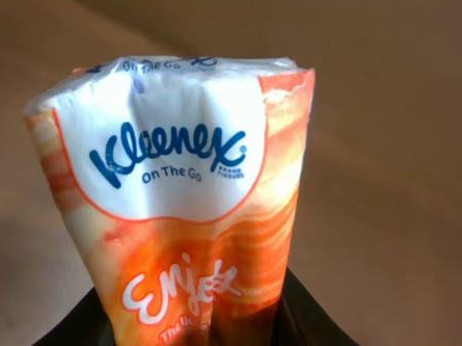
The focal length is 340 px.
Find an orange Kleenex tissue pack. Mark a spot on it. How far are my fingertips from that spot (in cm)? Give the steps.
Where the fingertips would meet: pixel (178, 279), depth ~ 9.5 cm
Orange Kleenex tissue pack: pixel (167, 133), depth ~ 5.9 cm
Forward = object depth - fingertip depth = 5.9 - 9.5 = -3.6 cm
Right of the fingertips ~ -0.2 cm
Down from the fingertips ~ -3.8 cm
Straight-line distance = sqrt(forward**2 + right**2 + down**2) = sqrt((-3.6)**2 + (-0.2)**2 + (-3.8)**2) = 5.2 cm
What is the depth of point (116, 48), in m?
0.633
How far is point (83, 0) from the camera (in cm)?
63.8
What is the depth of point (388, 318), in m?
0.685
